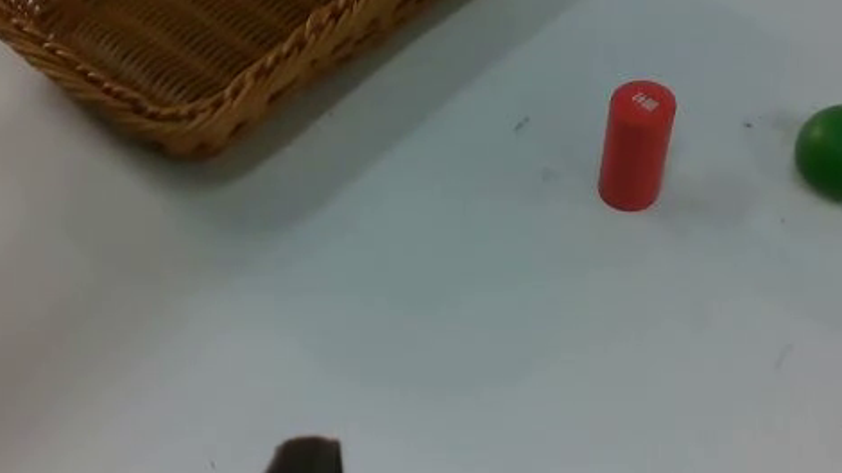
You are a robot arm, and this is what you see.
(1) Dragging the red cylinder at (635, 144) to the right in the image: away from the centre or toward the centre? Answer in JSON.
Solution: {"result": "away from the centre"}
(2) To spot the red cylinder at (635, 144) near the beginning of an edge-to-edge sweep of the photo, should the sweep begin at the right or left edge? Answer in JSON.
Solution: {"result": "right"}
